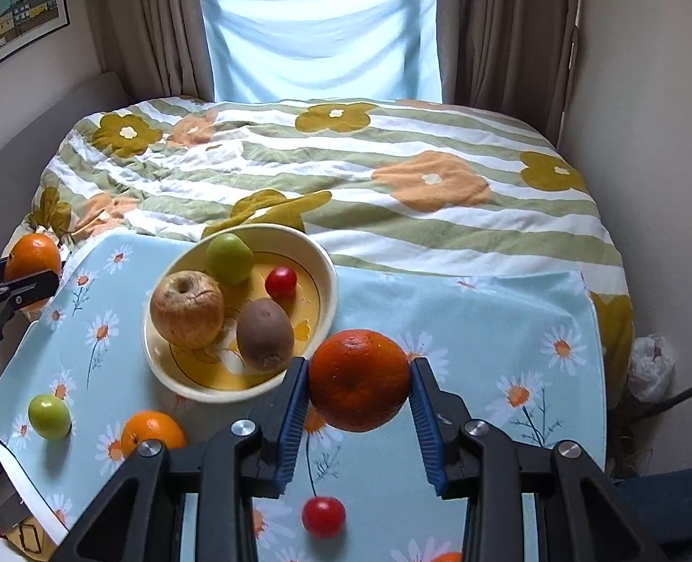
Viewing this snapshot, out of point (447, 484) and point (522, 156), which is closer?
point (447, 484)

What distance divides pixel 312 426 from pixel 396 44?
4.851 ft

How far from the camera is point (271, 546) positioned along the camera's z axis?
173 mm

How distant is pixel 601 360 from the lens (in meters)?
0.225

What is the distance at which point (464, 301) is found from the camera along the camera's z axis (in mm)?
302

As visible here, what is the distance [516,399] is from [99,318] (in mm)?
476

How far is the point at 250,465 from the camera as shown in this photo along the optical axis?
0.213 feet

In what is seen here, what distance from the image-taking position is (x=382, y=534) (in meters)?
0.177

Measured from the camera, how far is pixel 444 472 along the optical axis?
63 mm

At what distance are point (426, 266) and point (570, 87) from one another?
1.073m

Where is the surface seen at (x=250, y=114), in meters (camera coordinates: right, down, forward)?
(-0.356, -0.615, 1.028)

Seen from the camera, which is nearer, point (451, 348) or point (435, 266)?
point (451, 348)

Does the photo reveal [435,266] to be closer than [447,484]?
No

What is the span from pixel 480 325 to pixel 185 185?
0.877m

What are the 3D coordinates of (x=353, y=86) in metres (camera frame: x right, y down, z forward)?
(0.029, -0.907, 1.294)

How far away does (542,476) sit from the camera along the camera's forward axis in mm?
56

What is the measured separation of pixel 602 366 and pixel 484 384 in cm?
12.6

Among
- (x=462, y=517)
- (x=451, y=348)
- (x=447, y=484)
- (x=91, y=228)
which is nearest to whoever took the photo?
(x=447, y=484)

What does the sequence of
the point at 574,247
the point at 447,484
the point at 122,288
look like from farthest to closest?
the point at 574,247 > the point at 122,288 > the point at 447,484

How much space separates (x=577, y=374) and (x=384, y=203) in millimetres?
513

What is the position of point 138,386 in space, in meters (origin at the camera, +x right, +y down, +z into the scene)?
(-0.213, 0.105, 0.263)

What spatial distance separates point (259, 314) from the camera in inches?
10.14

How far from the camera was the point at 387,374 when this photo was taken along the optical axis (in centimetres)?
10.3
